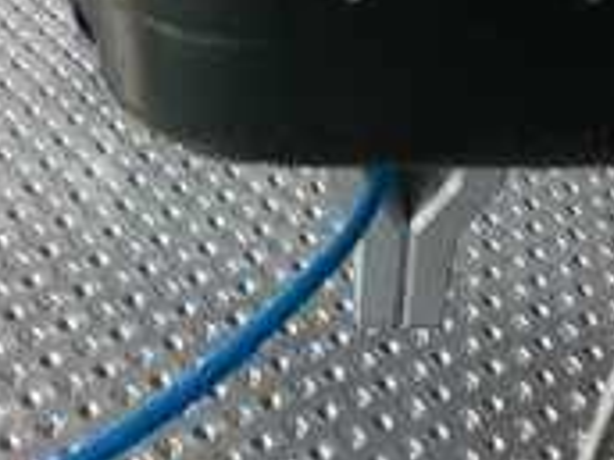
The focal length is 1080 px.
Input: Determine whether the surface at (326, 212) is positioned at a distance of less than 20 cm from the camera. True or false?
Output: False.
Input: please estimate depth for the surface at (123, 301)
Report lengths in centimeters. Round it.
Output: 42 cm.
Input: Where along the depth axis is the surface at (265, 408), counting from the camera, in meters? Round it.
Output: 0.39 m.
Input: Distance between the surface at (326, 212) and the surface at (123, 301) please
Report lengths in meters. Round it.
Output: 0.11 m.
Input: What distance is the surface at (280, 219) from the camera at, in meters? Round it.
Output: 0.47 m.
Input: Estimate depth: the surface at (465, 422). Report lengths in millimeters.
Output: 392 mm.
